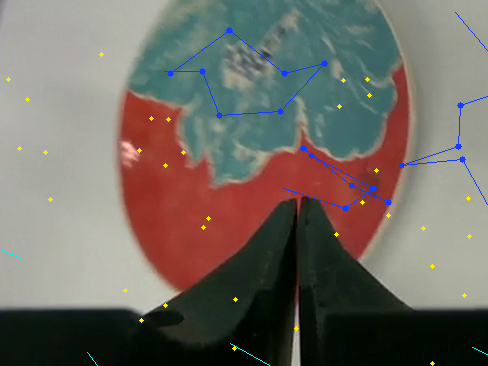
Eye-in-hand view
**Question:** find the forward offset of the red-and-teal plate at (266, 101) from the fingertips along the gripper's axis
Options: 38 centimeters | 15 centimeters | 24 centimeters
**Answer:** 15 centimeters

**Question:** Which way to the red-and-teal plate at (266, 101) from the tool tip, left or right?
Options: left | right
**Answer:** left

